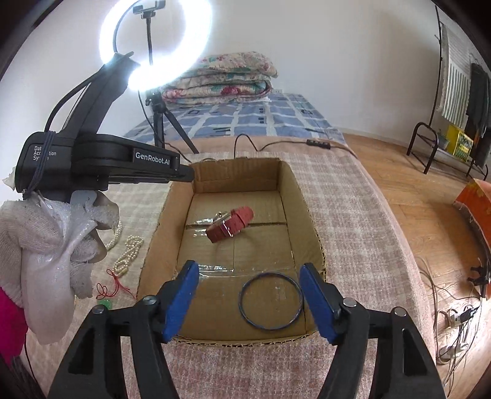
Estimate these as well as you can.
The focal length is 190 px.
For a person standing where the camera is and facing the same way, which hand, right or left, is nearer to the green charm at x=106, y=302?
Left.
Pulled directly away from the camera, would the green charm at x=106, y=302 lead the way ahead of the tripod at x=154, y=96?
No.
If the only one of the tripod at x=154, y=96 and the green charm at x=106, y=302 left unmoved is the one nearest the lens, is the tripod at x=154, y=96 left unmoved?
No.
Suppose a robot drags the tripod at x=154, y=96 a little to the left. Relative to the image, is that away from the centre or toward the centre?
Away from the centre.
In a Cartesian frame with y pointing up over the image, would subtracting the y of the red-strap watch at x=229, y=223 from the y of the tripod at x=154, y=96 give a positive or negative number?
Positive.
